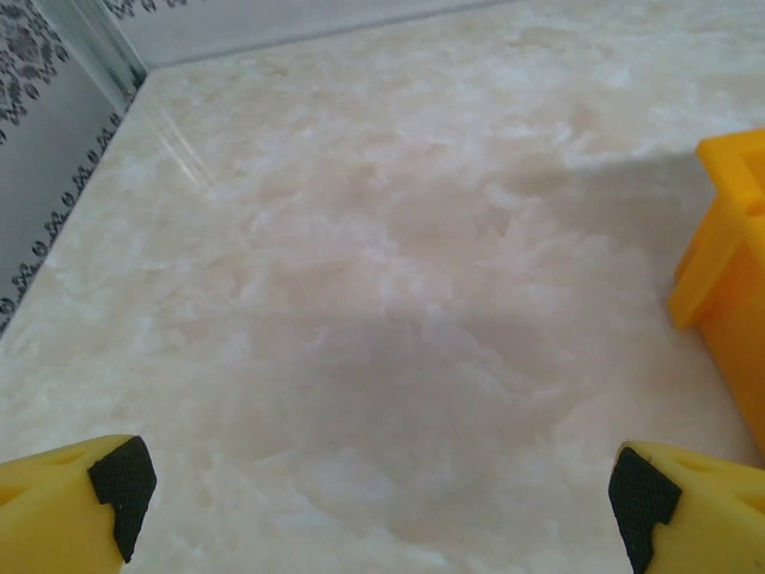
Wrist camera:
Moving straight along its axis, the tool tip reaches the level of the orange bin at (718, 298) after 0.097 metres.
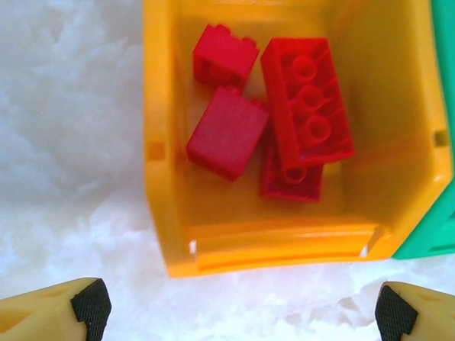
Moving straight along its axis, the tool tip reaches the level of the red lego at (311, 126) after 0.077 metres.
